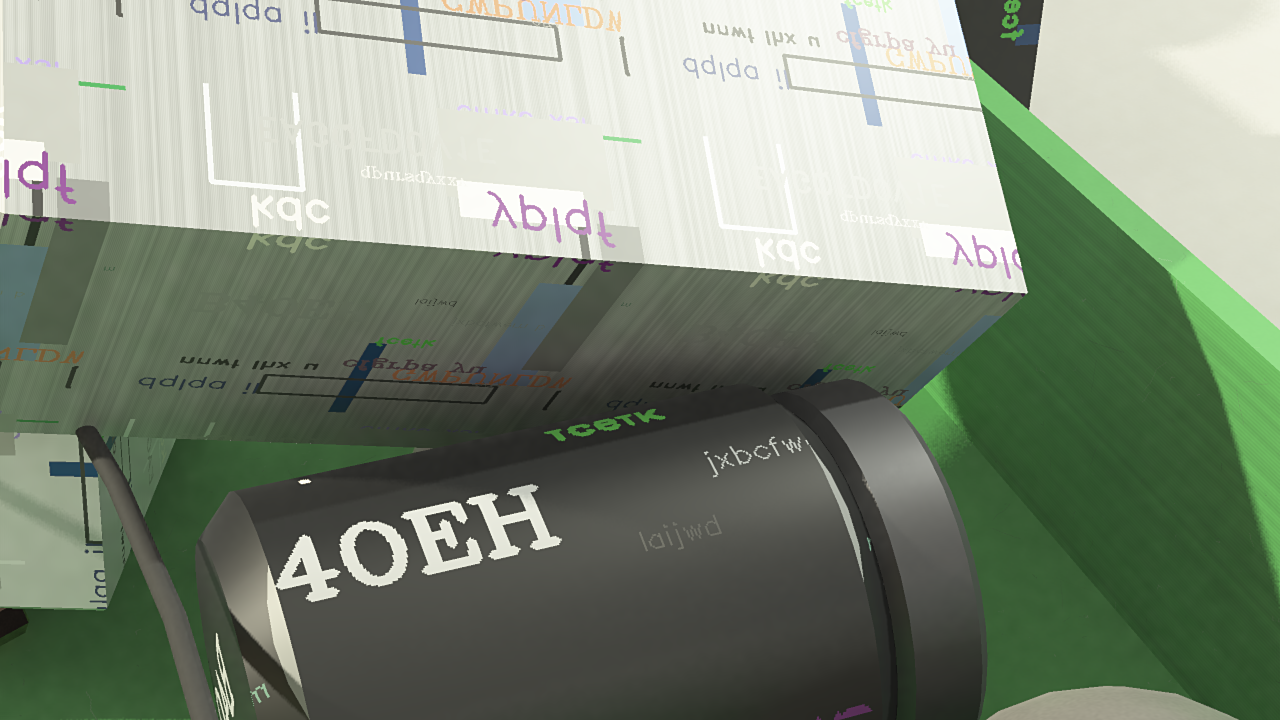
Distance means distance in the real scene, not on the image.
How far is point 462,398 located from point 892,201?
0.246 ft

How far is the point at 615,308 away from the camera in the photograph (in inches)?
12.41

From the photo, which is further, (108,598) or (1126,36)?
(1126,36)

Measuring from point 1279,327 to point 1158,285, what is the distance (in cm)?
13.3

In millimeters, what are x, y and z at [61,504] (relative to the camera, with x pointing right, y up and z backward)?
(-93, -23, -338)

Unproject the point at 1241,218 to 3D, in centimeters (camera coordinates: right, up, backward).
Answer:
(14.7, 3.5, -51.2)

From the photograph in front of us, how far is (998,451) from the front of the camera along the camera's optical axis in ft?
1.375

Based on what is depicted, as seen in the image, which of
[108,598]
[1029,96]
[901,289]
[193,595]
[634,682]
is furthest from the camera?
[1029,96]

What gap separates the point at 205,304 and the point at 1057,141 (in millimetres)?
168

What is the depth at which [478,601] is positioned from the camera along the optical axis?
0.940 ft

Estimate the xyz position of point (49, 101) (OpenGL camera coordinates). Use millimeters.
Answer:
(-78, 34, -278)

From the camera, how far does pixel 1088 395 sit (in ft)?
1.251

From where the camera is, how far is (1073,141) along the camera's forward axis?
544mm

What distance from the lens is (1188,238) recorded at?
504mm

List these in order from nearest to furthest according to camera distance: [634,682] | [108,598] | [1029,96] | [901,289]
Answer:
[634,682]
[901,289]
[108,598]
[1029,96]

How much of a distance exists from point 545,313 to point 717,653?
58 mm

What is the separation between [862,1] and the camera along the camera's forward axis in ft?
1.136

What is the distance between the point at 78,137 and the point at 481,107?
5.9 cm

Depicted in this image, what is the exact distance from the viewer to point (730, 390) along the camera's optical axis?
32.7 centimetres

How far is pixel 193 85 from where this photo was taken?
28.8cm

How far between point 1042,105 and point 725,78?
0.253 meters

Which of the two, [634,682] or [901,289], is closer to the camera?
[634,682]

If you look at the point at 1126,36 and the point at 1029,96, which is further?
the point at 1126,36
